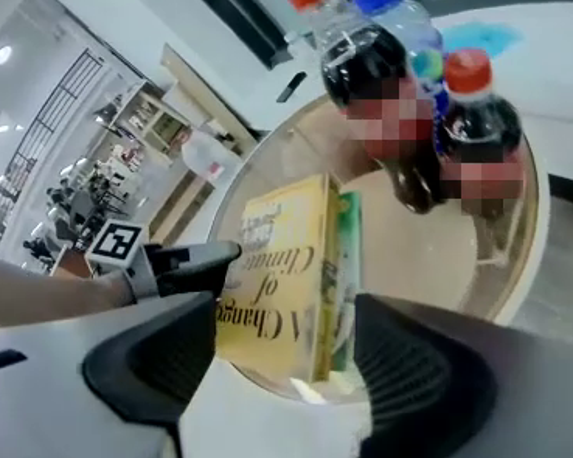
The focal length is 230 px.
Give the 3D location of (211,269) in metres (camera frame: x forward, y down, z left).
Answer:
(0.289, 0.052, 0.092)

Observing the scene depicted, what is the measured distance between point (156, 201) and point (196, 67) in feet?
4.480

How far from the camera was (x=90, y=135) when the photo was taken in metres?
5.215

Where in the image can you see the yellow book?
(277, 280)

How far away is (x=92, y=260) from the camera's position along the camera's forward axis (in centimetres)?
23.3

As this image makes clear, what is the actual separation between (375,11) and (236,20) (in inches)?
52.79

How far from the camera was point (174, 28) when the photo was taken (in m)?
0.866

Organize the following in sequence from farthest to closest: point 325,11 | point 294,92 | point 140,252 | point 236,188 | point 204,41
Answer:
point 204,41, point 294,92, point 236,188, point 140,252, point 325,11

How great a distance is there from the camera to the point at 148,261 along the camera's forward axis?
0.813ft

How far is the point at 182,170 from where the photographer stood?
2.046 metres

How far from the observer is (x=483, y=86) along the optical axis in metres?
0.088

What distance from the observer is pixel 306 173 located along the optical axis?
639 millimetres

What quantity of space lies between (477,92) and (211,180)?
1.614 m

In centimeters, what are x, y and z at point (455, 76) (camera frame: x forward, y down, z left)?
(9.2, -7.7, -9.2)

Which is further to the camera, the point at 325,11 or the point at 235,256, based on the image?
the point at 235,256

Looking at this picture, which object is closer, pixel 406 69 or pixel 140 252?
pixel 406 69

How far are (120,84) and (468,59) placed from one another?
7812mm

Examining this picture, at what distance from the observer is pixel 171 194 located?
1973mm
